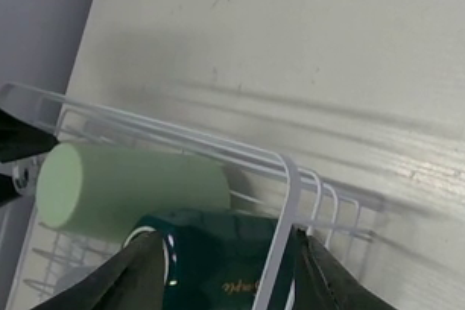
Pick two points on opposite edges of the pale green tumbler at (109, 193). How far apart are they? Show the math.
Physical span ≈ 14.0 cm
Edges: (36, 185), (225, 208)
Span in pixels = √((225 - 36)² + (208 - 185)²) = 190 px
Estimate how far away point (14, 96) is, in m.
0.735
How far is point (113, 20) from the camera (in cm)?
69.0
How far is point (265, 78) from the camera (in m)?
0.508
